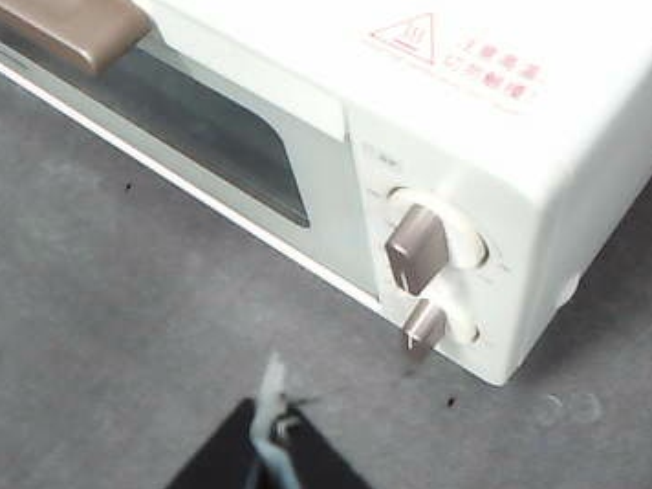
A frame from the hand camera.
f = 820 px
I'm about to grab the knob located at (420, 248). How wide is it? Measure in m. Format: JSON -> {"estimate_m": 0.023}
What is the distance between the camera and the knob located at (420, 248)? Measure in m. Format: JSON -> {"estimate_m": 0.251}
